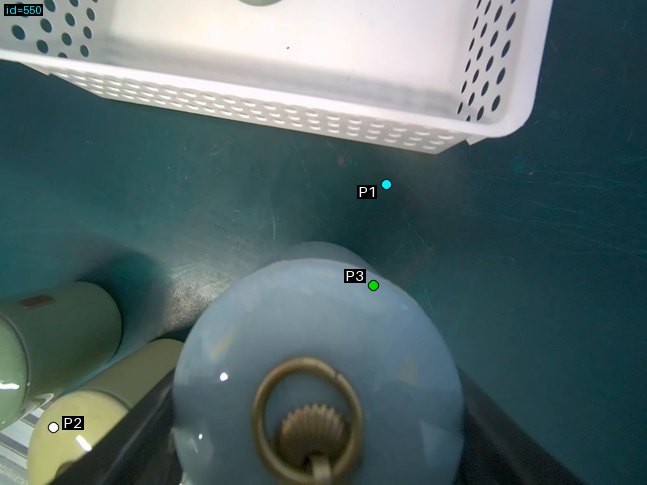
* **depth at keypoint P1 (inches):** 9
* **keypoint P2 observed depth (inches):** 6
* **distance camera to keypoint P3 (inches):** 3
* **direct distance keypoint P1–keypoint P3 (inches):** 7
